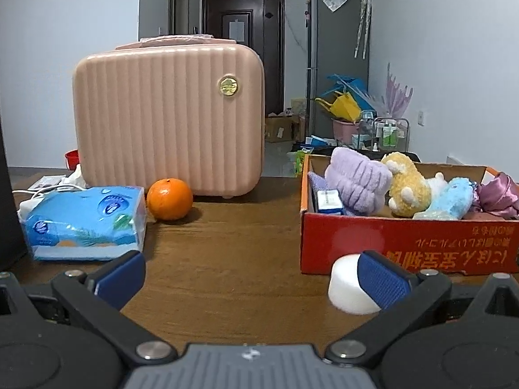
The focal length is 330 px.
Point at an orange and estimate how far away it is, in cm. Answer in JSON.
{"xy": [168, 200], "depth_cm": 42.8}
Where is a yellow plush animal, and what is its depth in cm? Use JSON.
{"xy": [411, 196], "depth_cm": 41.9}
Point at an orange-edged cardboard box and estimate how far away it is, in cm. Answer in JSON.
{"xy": [472, 248], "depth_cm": 28.8}
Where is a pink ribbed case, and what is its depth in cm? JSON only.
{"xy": [154, 115], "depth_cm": 47.0}
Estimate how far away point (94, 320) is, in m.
0.068
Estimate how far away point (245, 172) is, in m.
0.493
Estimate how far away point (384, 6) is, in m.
2.285
